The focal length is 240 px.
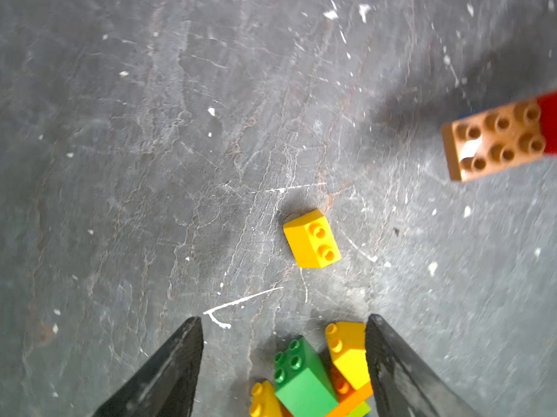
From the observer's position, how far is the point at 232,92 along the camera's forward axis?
0.17 meters

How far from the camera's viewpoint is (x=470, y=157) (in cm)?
12.6

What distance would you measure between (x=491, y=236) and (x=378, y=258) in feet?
0.31

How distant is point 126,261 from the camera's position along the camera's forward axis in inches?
7.63

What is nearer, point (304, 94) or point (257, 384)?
point (304, 94)

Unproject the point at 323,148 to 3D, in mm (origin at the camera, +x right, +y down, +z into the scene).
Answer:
(35, -44, 181)

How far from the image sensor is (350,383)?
0.592ft

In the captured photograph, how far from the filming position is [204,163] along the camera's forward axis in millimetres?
182

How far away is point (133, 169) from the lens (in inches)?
7.20

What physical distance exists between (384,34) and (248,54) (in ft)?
0.33

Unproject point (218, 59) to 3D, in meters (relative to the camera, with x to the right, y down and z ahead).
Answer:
(-0.044, -0.103, 0.171)

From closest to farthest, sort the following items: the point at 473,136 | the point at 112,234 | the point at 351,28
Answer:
the point at 473,136 → the point at 351,28 → the point at 112,234

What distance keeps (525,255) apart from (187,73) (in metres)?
0.30

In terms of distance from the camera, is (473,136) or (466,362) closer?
(473,136)

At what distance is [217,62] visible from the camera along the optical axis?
0.17 metres

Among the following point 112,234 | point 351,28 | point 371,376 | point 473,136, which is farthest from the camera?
point 112,234

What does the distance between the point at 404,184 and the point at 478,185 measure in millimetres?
61

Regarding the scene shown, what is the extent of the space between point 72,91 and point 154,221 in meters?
0.11

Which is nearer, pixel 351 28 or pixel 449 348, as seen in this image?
pixel 351 28

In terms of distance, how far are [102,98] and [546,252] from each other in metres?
0.37

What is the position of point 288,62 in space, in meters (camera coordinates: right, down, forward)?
(0.007, -0.102, 0.172)

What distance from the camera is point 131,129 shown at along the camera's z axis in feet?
0.59

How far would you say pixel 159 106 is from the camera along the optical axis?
176 mm
